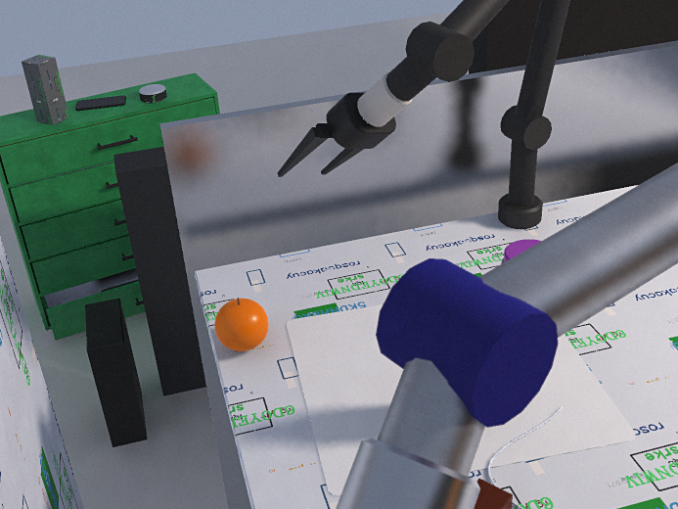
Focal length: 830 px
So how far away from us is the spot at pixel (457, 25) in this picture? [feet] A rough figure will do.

~3 feet

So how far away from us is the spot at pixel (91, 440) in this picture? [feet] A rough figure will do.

~8 feet

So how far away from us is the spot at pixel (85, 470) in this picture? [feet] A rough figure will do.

~7 feet

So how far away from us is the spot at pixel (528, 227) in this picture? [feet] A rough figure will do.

~4 feet

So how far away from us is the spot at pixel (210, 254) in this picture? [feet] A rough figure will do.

~4 feet

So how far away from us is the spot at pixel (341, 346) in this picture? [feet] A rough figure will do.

~4 feet

